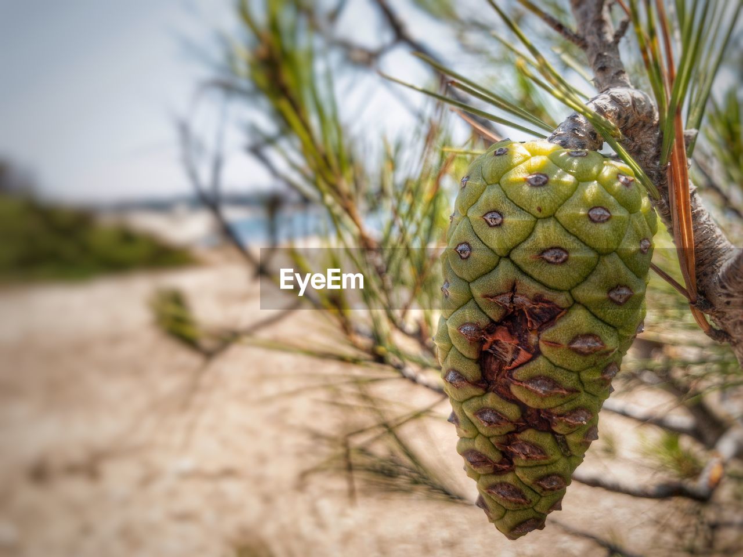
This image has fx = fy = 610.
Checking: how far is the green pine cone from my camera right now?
5.4 inches

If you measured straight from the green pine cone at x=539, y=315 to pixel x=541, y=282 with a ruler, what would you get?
0.3 inches

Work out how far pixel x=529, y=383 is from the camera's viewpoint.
5.4 inches

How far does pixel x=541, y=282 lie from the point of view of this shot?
5.3 inches

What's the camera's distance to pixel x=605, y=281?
5.3 inches

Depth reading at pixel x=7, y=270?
6.1 inches

